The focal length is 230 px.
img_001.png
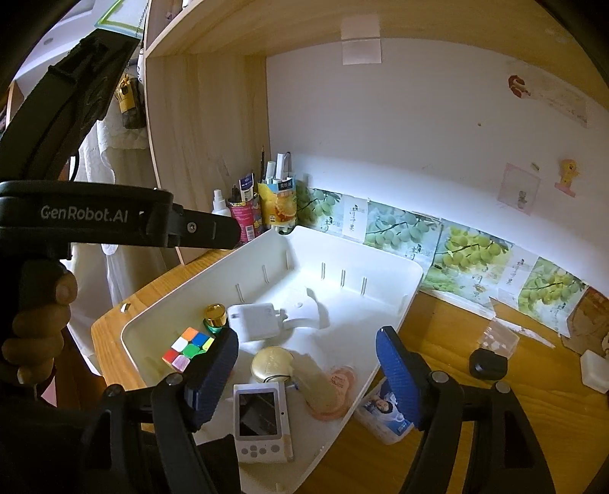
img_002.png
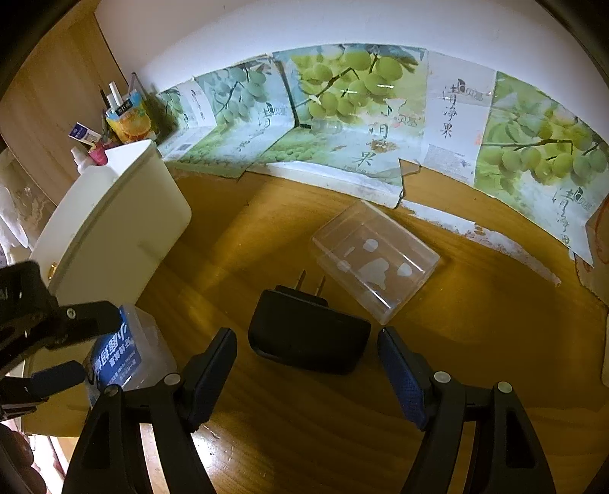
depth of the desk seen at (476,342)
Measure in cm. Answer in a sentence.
From the lens, the desk seen at (476,342) is about 10.8 cm away.
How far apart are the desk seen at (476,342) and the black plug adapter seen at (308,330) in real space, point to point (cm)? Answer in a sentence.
The estimated distance from the black plug adapter seen at (308,330) to the desk seen at (476,342) is 10.0 cm.
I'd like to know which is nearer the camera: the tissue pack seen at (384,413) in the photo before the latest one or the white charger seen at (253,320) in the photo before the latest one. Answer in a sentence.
For the tissue pack seen at (384,413) in the photo before the latest one versus the white charger seen at (253,320) in the photo before the latest one, closer to the camera is the tissue pack.
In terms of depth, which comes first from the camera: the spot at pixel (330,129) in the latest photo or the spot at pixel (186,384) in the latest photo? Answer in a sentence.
Of the spot at pixel (330,129) in the latest photo and the spot at pixel (186,384) in the latest photo, the lower depth value goes to the spot at pixel (186,384) in the latest photo.
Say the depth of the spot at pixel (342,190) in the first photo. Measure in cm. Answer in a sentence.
The spot at pixel (342,190) in the first photo sits 48.0 cm from the camera.
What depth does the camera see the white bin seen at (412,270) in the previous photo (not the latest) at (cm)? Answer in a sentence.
The white bin seen at (412,270) in the previous photo (not the latest) sits 28.9 cm from the camera.
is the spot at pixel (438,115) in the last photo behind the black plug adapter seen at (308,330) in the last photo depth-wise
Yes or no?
Yes
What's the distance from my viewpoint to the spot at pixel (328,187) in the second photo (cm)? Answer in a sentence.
Measured from the camera, the spot at pixel (328,187) in the second photo is 18.5 cm away.
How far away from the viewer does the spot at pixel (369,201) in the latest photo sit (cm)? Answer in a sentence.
The scene depth at the spot at pixel (369,201) in the latest photo is 17.0 cm.
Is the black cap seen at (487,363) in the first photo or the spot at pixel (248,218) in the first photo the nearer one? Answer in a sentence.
The nearer to the camera, of the black cap seen at (487,363) in the first photo and the spot at pixel (248,218) in the first photo, is the black cap seen at (487,363) in the first photo.
